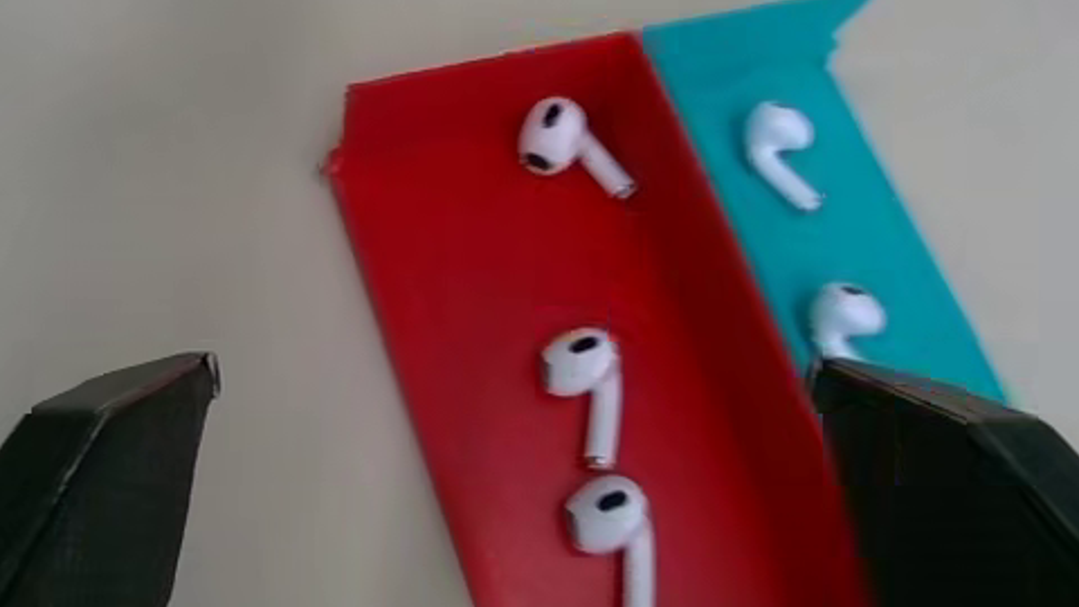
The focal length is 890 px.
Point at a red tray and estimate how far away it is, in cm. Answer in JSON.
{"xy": [421, 171], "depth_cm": 23.3}
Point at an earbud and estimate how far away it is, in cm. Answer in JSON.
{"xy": [556, 138], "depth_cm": 23.6}
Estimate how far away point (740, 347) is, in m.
0.218
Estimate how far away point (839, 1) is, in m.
0.262
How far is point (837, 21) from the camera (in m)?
0.267
